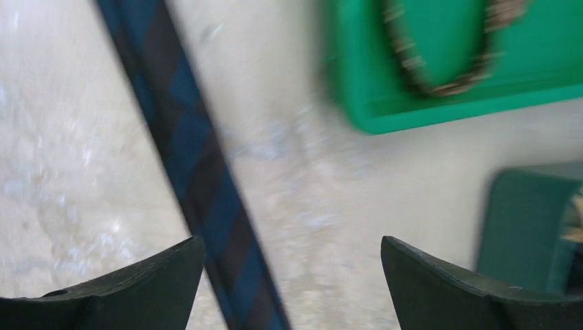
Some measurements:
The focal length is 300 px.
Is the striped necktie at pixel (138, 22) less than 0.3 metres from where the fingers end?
Yes.

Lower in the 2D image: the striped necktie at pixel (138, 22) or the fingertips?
The fingertips.

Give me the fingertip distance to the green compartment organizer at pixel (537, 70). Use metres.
0.313 metres.

